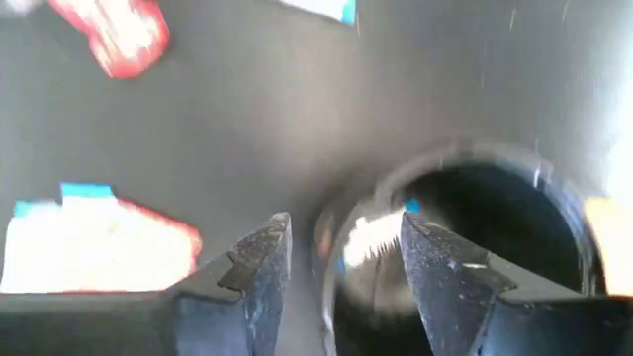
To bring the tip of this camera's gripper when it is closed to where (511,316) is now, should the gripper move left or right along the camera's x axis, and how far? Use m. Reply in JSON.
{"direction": "right", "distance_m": 0.024}

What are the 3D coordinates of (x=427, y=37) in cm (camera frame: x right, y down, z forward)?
(11.2, -13.7, 31.5)

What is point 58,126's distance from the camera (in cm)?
26.2

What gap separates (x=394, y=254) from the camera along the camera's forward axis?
11.98 inches

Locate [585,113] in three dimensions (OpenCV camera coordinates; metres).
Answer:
(0.295, -0.068, 0.346)

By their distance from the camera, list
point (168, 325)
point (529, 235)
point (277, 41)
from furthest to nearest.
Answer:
point (277, 41) → point (529, 235) → point (168, 325)

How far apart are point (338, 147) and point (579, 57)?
0.940 feet

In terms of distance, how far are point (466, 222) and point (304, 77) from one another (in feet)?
0.653

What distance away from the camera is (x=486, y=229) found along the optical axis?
0.894 ft

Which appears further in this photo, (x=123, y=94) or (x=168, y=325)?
(x=123, y=94)

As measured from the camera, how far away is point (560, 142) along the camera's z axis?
341mm

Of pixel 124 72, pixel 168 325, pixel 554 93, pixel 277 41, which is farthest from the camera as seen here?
pixel 554 93

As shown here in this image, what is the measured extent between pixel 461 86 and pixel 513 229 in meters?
0.152

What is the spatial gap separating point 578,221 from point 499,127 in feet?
0.520

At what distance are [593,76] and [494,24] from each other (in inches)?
5.18

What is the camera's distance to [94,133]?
0.266 m

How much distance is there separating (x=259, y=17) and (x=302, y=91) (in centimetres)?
7.6

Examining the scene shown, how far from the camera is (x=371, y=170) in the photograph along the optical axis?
30.6cm

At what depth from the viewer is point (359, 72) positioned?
11.95 inches

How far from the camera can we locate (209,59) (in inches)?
11.06

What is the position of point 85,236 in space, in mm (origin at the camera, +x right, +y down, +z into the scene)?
(-181, 48, 252)

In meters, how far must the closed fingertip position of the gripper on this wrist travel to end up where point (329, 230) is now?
0.193

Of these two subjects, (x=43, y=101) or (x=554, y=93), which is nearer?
(x=43, y=101)

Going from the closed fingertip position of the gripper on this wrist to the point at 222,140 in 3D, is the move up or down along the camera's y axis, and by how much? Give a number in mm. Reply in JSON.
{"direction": "up", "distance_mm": 50}

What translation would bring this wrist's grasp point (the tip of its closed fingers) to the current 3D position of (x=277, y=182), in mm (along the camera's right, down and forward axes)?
(-44, -13, 182)

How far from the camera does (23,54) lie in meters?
0.257

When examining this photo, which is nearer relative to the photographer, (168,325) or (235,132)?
(168,325)
